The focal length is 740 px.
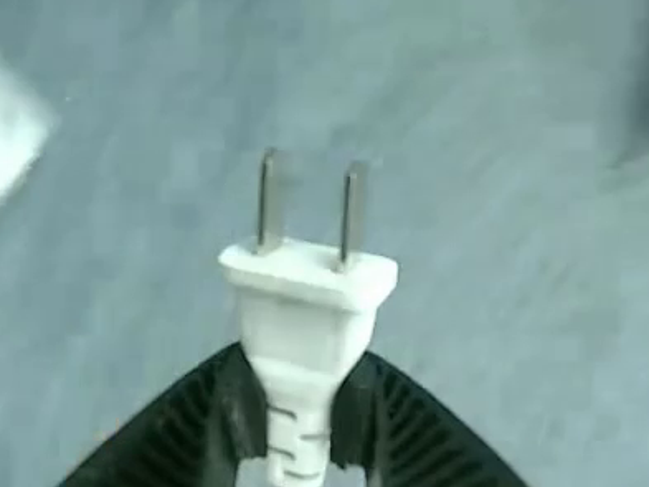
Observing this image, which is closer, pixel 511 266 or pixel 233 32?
pixel 233 32

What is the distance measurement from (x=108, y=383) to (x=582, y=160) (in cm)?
16.0

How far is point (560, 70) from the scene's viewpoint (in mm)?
223

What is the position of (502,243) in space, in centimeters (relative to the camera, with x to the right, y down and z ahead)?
(5.6, 0.0, 23.2)

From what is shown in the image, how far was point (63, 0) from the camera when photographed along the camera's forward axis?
202 mm

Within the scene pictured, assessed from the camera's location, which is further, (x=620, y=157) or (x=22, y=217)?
(x=620, y=157)

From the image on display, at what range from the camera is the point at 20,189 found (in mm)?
211

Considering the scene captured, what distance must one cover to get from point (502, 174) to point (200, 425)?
14.9 cm

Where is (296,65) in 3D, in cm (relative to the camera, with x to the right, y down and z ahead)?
(-0.8, -5.1, 21.3)

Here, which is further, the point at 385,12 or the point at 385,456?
the point at 385,12

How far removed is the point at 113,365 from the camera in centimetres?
22.4

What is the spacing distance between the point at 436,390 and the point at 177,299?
0.285 ft

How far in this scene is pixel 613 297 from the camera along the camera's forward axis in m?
0.242

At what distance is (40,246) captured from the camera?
0.214 m

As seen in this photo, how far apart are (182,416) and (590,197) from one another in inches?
6.61

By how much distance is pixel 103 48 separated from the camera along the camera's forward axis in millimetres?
205

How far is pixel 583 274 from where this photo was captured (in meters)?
0.239

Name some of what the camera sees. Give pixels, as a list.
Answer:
- white two-prong plug (304, 294)
